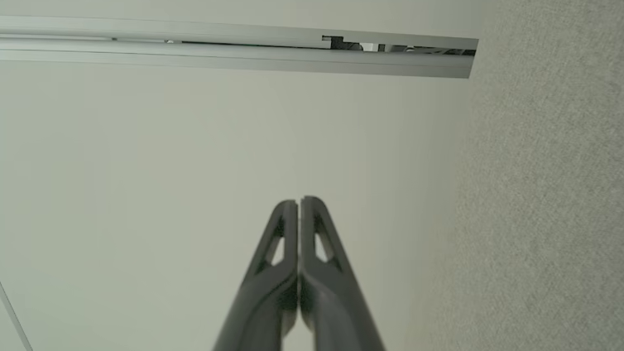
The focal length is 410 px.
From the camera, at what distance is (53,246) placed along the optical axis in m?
0.753

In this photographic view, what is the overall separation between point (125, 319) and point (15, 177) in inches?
13.94

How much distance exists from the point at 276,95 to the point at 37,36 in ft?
1.186

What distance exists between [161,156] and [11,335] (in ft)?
1.964

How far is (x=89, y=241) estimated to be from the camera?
745mm

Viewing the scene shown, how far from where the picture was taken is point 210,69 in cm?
58.1

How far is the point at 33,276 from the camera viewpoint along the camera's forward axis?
791 millimetres

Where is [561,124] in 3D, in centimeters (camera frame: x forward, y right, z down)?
(23.3, 14.0, -2.9)

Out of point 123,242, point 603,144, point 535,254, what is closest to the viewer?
point 603,144

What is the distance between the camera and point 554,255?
9.27 inches

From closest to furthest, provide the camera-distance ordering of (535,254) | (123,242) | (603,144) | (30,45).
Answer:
(603,144) < (535,254) < (30,45) < (123,242)

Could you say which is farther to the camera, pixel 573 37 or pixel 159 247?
pixel 159 247

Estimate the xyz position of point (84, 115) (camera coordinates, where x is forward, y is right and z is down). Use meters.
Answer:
(0.621, -0.355, -0.093)

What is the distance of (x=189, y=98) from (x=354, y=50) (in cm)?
25.4

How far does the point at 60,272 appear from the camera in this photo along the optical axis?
78.4 cm

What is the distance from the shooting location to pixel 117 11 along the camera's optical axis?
21.44 inches

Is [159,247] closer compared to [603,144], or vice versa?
[603,144]

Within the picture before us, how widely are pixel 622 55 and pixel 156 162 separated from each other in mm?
618

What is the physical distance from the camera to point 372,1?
21.04 inches

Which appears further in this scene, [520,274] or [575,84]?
[520,274]

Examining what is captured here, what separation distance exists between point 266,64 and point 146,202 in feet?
1.063

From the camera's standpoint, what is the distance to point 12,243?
0.753m

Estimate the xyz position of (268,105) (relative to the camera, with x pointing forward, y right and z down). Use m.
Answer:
(0.607, -0.064, -0.104)
